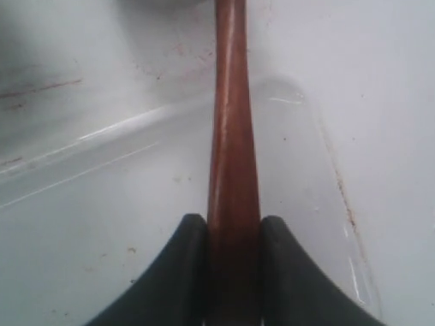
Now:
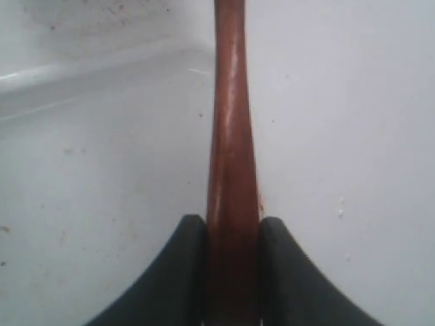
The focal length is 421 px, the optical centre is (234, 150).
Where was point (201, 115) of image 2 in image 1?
[286, 139]
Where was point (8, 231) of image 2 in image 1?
[134, 251]
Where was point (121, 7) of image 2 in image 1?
[210, 54]
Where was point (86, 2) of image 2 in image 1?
[182, 53]
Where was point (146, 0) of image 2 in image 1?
hidden
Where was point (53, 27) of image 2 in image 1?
[159, 77]
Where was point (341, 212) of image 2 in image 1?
out of view
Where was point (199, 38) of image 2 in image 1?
[278, 71]
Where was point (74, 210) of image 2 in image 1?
hidden
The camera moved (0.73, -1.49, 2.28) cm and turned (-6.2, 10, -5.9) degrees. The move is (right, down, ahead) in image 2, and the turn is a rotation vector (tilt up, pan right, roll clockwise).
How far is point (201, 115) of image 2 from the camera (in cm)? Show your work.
Same point in image 1: (286, 139)
Lens distortion: small
Without the rotation = (286, 139) rotated by (6.2, -10, 5.9) degrees = (216, 95)
Shift in y = 95 - 115 = -20 px
Pixels from centre = 95 - 150 = -55 px
Depth = (focal length · move down - pixels from centre · move ahead) / shift = (421 · (-1.49) - (-55) · 2.28) / (-20) = (-627.29 - (-125.4)) / (-20) = -501.89 / (-20) = 25.1 cm
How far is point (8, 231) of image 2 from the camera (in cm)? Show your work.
Same point in image 1: (134, 251)
Lens distortion: small
Without the rotation = (134, 251) rotated by (6.2, -10, 5.9) degrees = (47, 193)
Shift in x = 47 - 8 = 39 px
Pixels from centre = 47 - 234 = -187 px
Depth = (focal length · move right - pixels from centre · move ahead) / shift = (421 · 0.73 - (-187) · 2.28) / 39 = (307.33 - (-426.36)) / 39 = 733.69 / 39 = 18.8 cm
